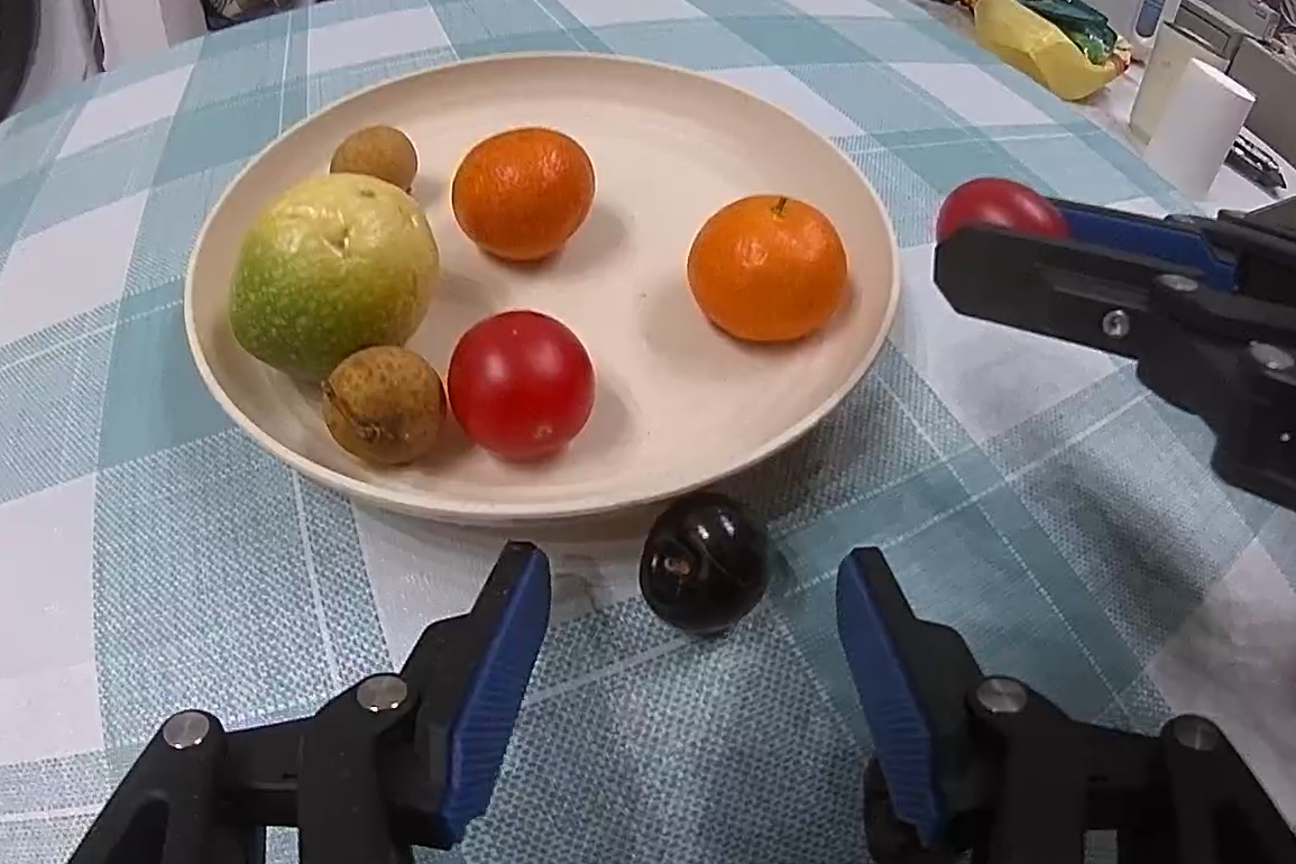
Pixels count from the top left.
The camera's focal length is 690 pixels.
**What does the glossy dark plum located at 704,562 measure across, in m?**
0.024 m.

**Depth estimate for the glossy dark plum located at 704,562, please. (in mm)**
119 mm.

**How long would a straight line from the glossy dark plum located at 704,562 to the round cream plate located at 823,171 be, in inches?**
5.5 in.

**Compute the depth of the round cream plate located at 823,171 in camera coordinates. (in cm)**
21.1 cm.

